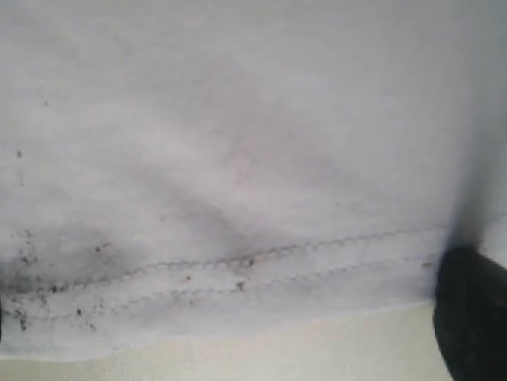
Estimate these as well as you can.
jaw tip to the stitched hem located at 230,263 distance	0.6 centimetres.
